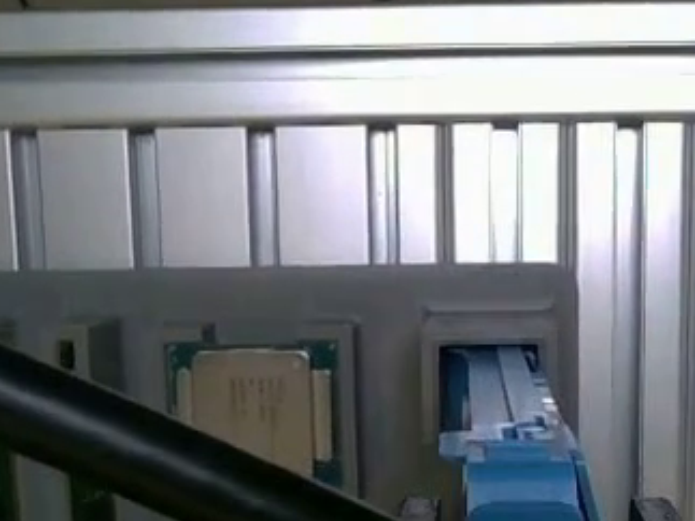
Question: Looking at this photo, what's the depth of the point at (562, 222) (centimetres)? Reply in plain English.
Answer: 27.0 cm, roughly.

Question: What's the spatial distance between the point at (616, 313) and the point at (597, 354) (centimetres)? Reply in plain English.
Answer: My estimate is 1.5 cm.

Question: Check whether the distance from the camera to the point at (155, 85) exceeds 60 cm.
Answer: no

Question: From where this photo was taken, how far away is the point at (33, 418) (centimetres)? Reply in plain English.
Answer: It's 6.7 cm away.

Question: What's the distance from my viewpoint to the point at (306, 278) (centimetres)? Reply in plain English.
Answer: 27.7 cm, roughly.

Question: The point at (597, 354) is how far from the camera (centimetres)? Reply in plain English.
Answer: Somewhere near 26.8 cm.

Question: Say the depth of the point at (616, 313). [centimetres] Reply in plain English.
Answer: The depth is 26.9 cm.

